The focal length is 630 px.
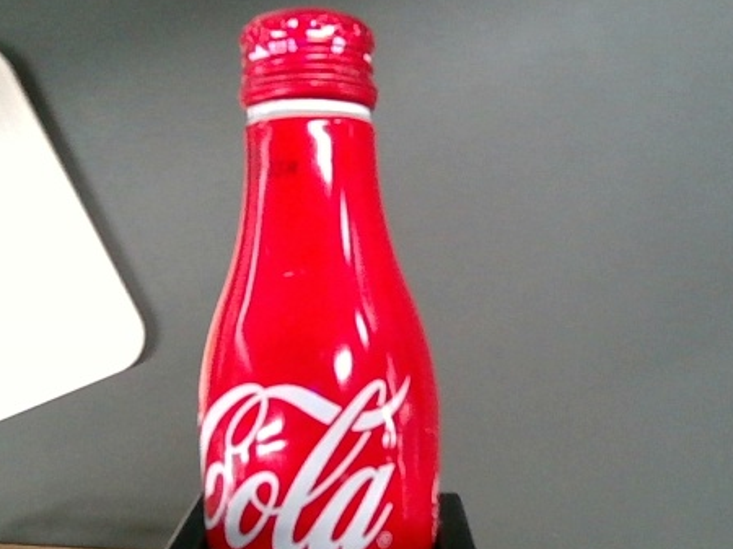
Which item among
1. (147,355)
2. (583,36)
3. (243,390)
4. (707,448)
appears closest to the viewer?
(243,390)

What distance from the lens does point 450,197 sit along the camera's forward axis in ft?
1.608

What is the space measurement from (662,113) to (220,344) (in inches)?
18.33

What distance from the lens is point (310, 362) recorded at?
111 millimetres

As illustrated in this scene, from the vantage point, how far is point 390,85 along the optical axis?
473 mm

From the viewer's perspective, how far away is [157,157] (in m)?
0.475

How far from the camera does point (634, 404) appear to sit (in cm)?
52.9

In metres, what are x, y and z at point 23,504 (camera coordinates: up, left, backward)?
(-0.198, 0.295, -0.524)

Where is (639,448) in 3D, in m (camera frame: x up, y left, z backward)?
(-0.152, -0.237, -0.538)

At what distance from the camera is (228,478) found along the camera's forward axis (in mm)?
114

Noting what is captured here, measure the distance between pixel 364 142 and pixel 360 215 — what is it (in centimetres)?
1.5

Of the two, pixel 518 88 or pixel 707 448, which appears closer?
pixel 518 88

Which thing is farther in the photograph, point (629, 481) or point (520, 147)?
point (629, 481)

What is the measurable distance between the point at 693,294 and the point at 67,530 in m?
0.567

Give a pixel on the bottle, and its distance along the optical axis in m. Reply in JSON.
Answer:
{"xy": [318, 408], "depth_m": 0.110}

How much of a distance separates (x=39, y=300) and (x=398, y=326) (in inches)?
17.96

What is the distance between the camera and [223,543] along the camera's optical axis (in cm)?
11.5

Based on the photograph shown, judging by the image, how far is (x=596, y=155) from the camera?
489 mm
